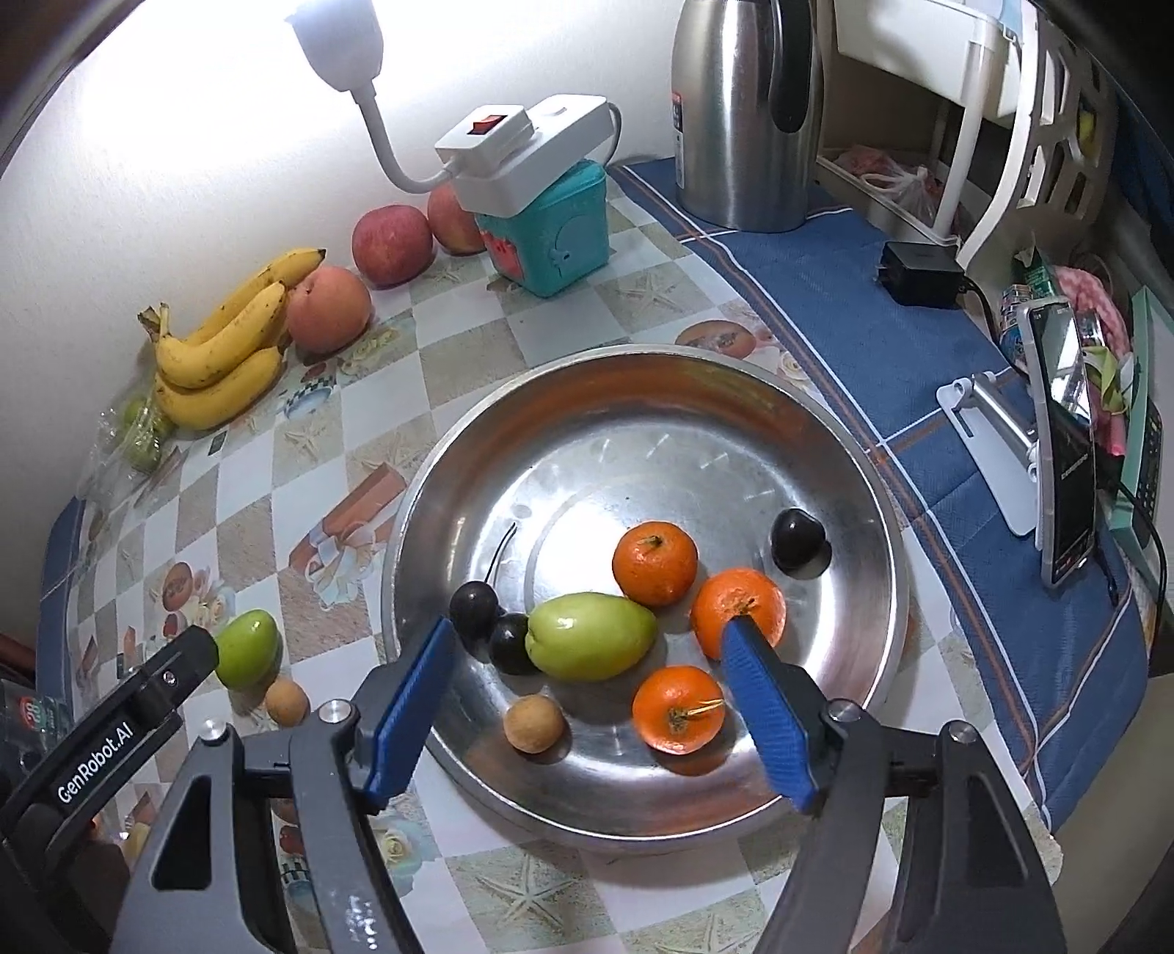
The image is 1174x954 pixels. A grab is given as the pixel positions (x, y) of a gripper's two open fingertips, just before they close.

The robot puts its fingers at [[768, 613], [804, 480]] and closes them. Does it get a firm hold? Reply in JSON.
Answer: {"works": false, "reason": "blocked"}

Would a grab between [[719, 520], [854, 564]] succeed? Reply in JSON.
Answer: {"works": false, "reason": "blocked"}

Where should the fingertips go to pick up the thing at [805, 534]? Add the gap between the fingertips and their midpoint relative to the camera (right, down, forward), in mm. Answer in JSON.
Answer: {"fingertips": [[754, 511], [824, 578]], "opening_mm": 48, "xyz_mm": [98, 19, 200]}

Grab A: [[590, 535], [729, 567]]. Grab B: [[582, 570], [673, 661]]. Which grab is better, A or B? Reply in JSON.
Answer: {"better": "A", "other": "blocked"}

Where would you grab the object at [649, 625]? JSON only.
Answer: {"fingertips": [[585, 559], [708, 619]]}

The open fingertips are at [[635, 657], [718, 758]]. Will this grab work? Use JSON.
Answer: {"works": false, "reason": "blocked"}

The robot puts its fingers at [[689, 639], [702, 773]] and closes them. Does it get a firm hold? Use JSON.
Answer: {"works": true}

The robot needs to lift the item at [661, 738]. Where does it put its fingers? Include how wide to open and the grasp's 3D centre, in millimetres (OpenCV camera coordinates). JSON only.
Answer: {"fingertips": [[643, 767], [707, 648]], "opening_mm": 59, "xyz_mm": [39, 86, 174]}

